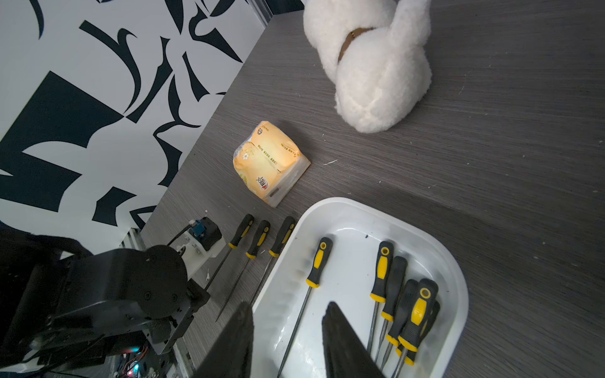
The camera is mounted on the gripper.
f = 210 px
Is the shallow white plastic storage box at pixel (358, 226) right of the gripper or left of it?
Right, I think.

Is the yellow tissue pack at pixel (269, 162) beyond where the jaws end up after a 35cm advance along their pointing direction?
Nope

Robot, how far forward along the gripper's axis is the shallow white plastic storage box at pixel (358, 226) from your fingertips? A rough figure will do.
I'd say 16cm.

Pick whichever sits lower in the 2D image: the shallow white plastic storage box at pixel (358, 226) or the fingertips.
In the 2D image, the fingertips appear lower than the shallow white plastic storage box at pixel (358, 226).

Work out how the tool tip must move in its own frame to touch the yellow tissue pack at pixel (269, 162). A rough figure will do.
The gripper should go 4cm to the left, 3cm down and 27cm forward.

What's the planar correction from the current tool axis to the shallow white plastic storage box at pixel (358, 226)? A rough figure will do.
Shift 8cm to the right and 7cm down.

